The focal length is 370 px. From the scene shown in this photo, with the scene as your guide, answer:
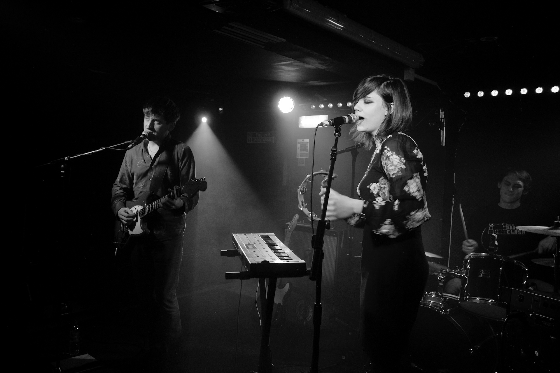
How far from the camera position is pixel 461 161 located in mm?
4430

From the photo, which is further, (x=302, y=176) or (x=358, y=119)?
(x=302, y=176)

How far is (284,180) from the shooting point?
246 inches

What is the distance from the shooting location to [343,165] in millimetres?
5355

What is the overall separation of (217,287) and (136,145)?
3.26 metres

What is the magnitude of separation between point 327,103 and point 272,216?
2.31m

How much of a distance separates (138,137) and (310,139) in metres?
3.29

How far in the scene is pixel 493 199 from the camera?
416 centimetres

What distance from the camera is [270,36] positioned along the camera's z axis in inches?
111

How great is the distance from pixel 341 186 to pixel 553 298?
3.06m

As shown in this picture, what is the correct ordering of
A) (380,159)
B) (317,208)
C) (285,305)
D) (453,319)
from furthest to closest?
(317,208) → (285,305) → (453,319) → (380,159)

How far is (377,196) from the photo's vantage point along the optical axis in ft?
6.06

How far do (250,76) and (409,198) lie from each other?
4021mm

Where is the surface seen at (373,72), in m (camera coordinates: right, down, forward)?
(0.93, -1.13, 3.64)

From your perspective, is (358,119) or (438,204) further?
(438,204)

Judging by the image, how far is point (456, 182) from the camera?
445cm

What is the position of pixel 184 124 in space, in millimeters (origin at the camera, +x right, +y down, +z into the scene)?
(-1515, -991, 5852)

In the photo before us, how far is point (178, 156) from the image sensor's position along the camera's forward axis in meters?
3.39

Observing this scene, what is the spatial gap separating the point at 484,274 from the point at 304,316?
2.04 m

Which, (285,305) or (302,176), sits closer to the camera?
(285,305)

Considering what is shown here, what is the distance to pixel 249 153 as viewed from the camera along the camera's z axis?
6672 millimetres

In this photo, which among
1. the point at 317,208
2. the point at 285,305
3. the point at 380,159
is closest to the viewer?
the point at 380,159

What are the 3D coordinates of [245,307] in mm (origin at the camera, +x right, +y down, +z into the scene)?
(-479, 1667, 5059)
